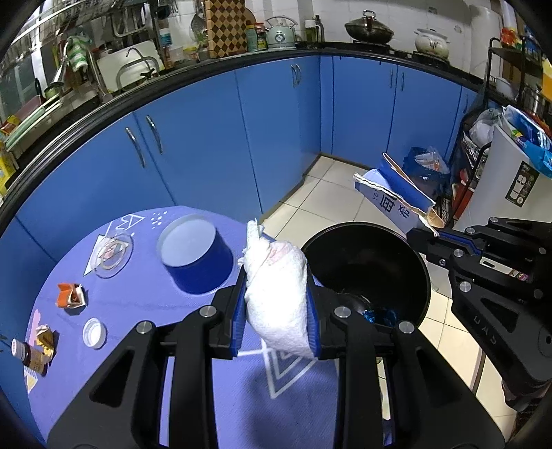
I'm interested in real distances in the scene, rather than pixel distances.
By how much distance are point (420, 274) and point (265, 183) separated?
0.805 metres

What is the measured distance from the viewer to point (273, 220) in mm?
1106

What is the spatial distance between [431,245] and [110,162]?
0.563 meters

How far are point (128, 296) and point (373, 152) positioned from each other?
1.400 meters

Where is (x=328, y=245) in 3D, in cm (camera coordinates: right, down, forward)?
(9.4, 4.1, 36.7)

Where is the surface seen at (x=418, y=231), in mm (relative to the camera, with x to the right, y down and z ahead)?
(100, 7, 125)

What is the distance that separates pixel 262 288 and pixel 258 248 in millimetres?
22

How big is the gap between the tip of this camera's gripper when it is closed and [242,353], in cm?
10.0

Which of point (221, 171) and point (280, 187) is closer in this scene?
point (221, 171)

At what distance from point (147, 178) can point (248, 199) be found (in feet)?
1.619

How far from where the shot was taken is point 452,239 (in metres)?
0.101

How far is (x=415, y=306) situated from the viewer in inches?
10.61

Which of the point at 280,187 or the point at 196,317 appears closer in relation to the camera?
the point at 196,317

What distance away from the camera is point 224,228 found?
0.925 ft

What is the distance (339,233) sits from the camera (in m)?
0.358

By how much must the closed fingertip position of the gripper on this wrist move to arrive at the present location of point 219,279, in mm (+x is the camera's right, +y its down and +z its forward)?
(-59, 27, 86)

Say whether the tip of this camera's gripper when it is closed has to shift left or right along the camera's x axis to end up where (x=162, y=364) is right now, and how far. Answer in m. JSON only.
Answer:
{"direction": "left", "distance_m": 0.041}

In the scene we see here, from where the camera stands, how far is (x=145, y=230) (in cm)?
29.3

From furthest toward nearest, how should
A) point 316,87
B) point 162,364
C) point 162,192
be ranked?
point 316,87
point 162,192
point 162,364

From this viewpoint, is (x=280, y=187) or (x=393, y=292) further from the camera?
(x=280, y=187)

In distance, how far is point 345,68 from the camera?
92.2 cm

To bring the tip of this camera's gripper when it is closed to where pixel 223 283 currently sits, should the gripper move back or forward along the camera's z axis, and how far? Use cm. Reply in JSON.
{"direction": "forward", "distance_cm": 9.2}

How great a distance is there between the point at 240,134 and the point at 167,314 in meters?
0.667

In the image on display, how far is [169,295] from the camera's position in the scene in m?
0.216

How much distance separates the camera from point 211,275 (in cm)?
20.4

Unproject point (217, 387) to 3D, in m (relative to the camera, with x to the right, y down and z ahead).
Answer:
(-0.052, 0.150, 0.145)

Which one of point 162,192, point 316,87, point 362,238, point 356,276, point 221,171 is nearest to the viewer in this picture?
point 362,238
